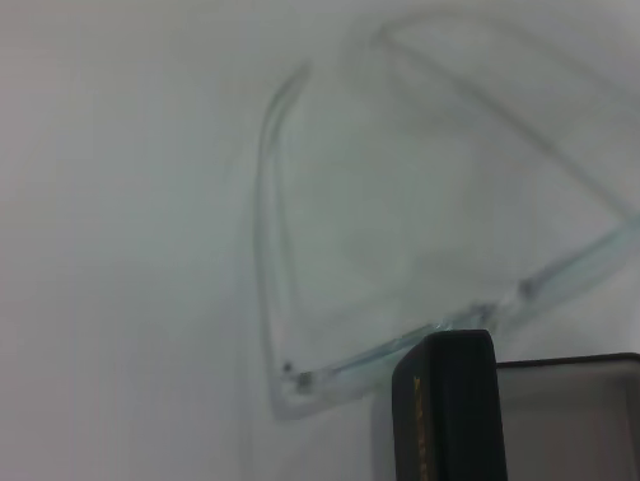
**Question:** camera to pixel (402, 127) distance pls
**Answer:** 0.35 metres

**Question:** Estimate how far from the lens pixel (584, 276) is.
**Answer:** 0.33 metres

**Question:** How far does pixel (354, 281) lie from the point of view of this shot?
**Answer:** 0.33 metres

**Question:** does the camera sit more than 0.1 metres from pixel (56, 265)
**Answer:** Yes

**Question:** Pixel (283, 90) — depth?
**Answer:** 0.36 metres

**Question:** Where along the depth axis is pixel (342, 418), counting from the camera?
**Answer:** 0.31 metres

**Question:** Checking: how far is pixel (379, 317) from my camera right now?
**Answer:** 0.33 metres

